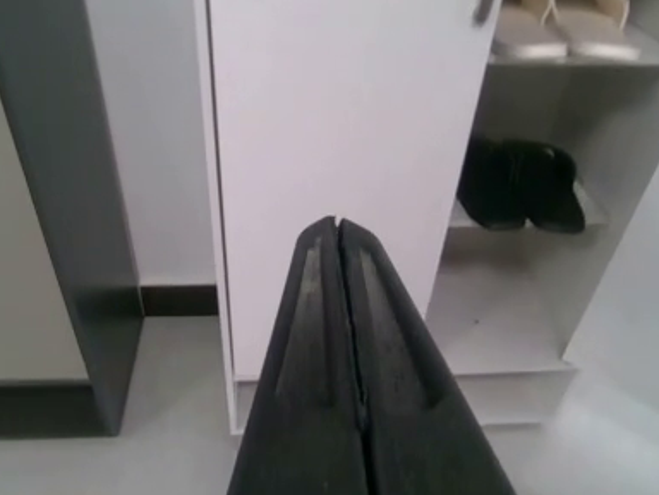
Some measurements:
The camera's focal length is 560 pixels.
Estimate how far from the lens pixel (246, 23) is. (in centimetres) Answer in a sentence.
=> As far as I can tell, pixel (246, 23) is 47.7 cm from the camera.
Depth of pixel (548, 296) from the viewer? (in centimetres) Answer in a sentence.
=> From the viewpoint of this photo, pixel (548, 296) is 85.7 cm away.
What depth would a depth sensor at the camera report for pixel (18, 195)? (in centimetres) Answer in a sentence.
=> The distance from the camera to pixel (18, 195) is 55.0 cm.
how far between pixel (18, 195) and pixel (596, 363)
(in centimetres) Answer in a sentence.
=> Pixel (596, 363) lies at a distance from pixel (18, 195) of about 74.2 cm.
distance from camera to pixel (596, 363)? (in centimetres) Answer in a sentence.
=> The z-distance from the camera to pixel (596, 363) is 77.7 cm.
